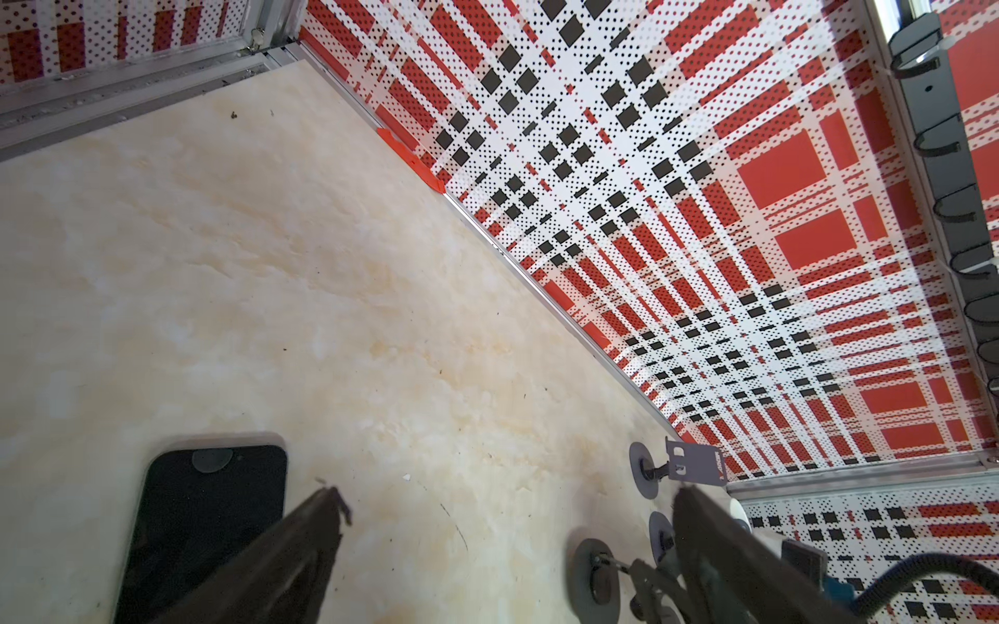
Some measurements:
Does the phone appear on the right-hand side relative to the gripper? Write 1 for yes and 0 for no.
Answer:
0
Would moving the gripper 4 cm in its pointing direction leave it still before the phone? Write 1 for yes and 0 for no.
Answer:
1
